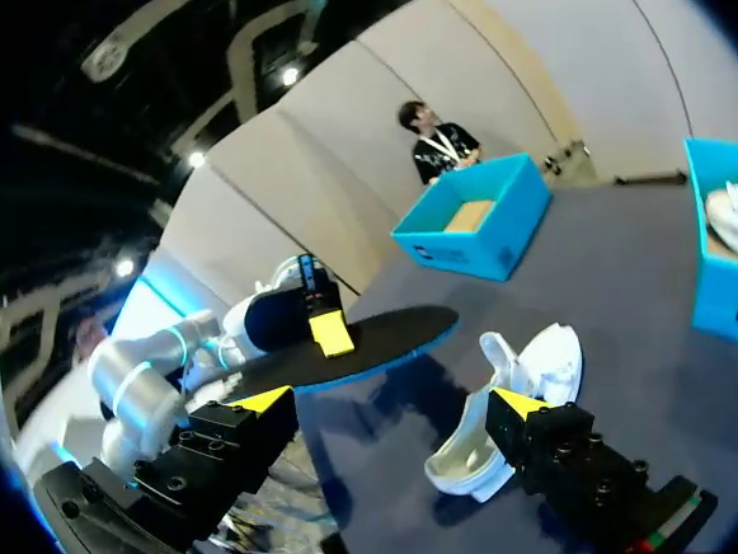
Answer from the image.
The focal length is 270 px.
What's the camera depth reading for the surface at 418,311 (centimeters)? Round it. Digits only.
23
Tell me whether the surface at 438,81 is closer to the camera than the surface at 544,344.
no
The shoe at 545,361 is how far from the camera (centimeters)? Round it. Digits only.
28
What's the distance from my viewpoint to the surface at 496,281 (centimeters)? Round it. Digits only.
55
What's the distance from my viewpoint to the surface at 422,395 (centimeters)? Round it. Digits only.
50
